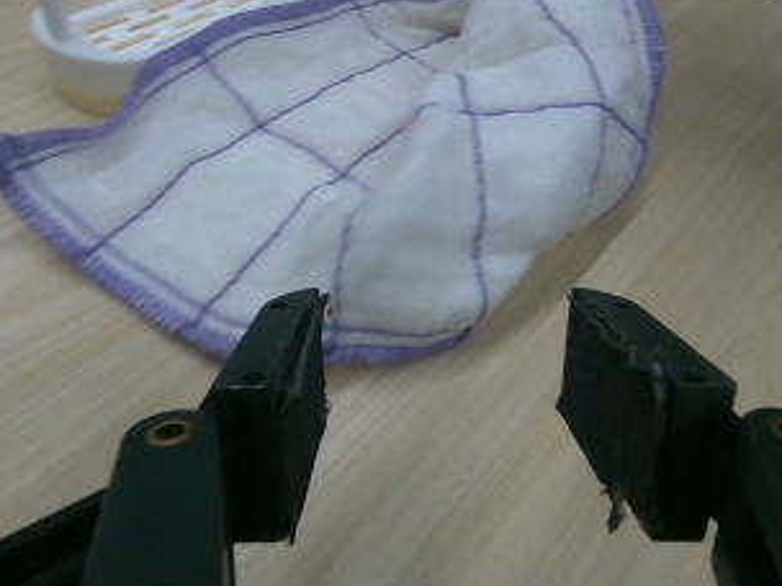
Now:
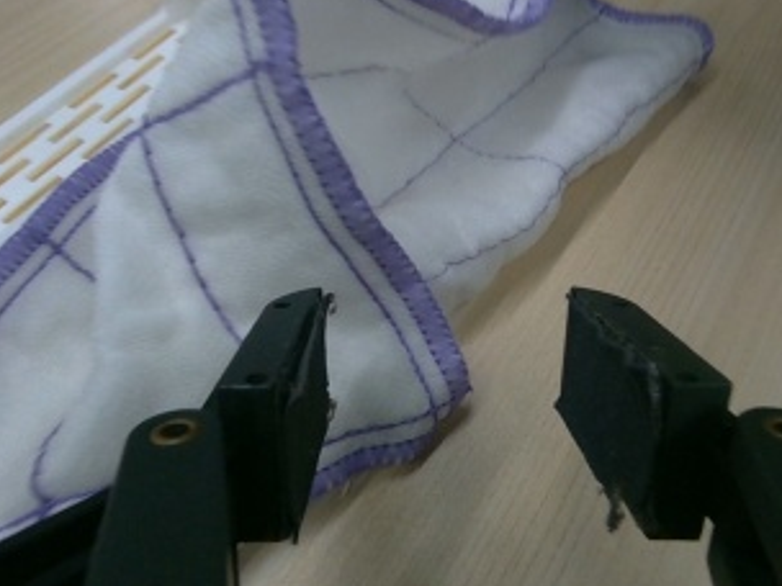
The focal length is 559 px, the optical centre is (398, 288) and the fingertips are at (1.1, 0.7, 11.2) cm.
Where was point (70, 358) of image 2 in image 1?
[203, 127]
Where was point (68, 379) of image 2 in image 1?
[200, 138]
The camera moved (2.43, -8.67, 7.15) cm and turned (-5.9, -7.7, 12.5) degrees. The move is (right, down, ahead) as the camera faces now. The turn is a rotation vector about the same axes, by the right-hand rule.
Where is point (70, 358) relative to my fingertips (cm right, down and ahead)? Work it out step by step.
Same point in image 1: (203, 127)
Lens distortion: small
With the camera's turn undone = (203, 127) rotated by (5.9, 7.7, -12.5) degrees = (243, 109)
Disparity in y = 109 − 358 = -249 px
Pixels from centre = 109 − 288 = -179 px
Depth = (focal length × move down − pixels from centre × move ahead) / disparity = (559 × (-8.67) − (-179) × 7.15) / (-249) = (-4846.53 − (-1279.85)) / (-249) = -3566.68 / (-249) = 14.3 cm
Right of the camera = (x − centre x) × depth / focal length = (70 − 398) × 14.3 / 559 = -8.4 cm
Down from the camera = (y − centre y) × depth / focal length = (358 − 288) × 14.3 / 559 = 1.8 cm
Offset = (right, down, depth) − fingertips = (-8.4, 1.8, 14.3) − (1.1, 0.7, 11.2) = (-9.5, 1.1, 3.1) cm
Would the fingertips close on that exact spot? no
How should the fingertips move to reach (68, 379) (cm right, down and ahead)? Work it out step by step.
Same point in image 1: (200, 138)
Lens distortion: small
With the camera's turn undone = (200, 138) rotated by (5.9, 7.7, -12.5) degrees = (243, 121)
Disparity in y = 121 − 379 = -258 px
Pixels from centre = 121 − 288 = -167 px
Depth = (focal length × move down − pixels from centre × move ahead) / disparity = (559 × (-8.67) − (-167) × 7.15) / (-258) = (-4846.53 − (-1194.05)) / (-258) = -3652.48 / (-258) = 14.2 cm
Right of the camera = (x − centre x) × depth / focal length = (68 − 398) × 14.2 / 559 = -8.4 cm
Down from the camera = (y − centre y) × depth / focal length = (379 − 288) × 14.2 / 559 = 2.3 cm
Offset = (right, down, depth) − fingertips = (-8.4, 2.3, 14.2) − (1.1, 0.7, 11.2) = (-9.5, 1.6, 3.0) cm
Would the fingertips close on that exact spot? no
